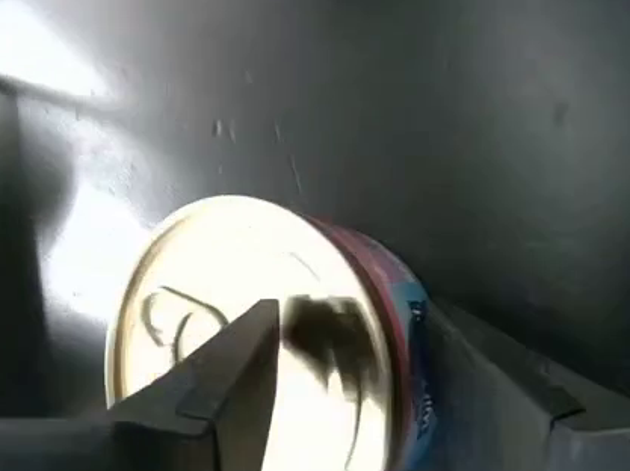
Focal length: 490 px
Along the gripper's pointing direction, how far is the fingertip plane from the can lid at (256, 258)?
Approximately 0.006 m
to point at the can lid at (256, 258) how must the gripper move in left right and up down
0.023 m left, then 0.013 m up
